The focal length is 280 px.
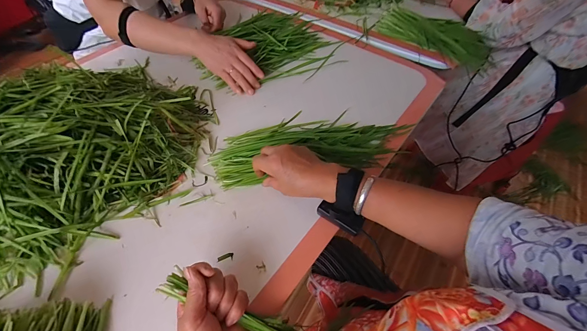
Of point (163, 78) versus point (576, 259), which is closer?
point (576, 259)

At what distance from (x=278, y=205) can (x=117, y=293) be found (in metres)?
0.252

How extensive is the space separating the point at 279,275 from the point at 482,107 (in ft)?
3.113

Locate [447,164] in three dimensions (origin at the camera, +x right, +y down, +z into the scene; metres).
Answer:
(0.660, -0.005, 1.188)

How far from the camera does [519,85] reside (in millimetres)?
860

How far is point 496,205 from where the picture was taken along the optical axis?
0.996 feet

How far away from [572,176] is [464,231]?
1.595m

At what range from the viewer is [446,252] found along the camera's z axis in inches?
13.14

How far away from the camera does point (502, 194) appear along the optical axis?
1327 millimetres

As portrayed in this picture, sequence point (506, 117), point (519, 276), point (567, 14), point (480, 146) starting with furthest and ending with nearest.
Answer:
point (480, 146)
point (506, 117)
point (567, 14)
point (519, 276)

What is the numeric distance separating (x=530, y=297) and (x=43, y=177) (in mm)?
600

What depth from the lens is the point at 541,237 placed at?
250 mm

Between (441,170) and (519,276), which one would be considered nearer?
(519,276)

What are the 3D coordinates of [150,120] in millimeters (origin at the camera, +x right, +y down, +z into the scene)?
(-254, -80, 493)

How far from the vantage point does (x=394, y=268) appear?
1.137m

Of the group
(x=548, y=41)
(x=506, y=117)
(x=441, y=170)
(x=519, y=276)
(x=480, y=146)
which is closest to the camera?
(x=519, y=276)

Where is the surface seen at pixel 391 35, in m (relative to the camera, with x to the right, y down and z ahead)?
(0.281, -0.371, 0.791)

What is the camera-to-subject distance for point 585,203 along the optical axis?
135.7 cm

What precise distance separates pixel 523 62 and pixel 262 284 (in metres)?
0.956

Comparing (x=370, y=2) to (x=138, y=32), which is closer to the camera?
(x=138, y=32)

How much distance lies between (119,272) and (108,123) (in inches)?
9.47

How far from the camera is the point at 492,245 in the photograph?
281 millimetres

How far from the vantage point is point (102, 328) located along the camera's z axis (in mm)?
347
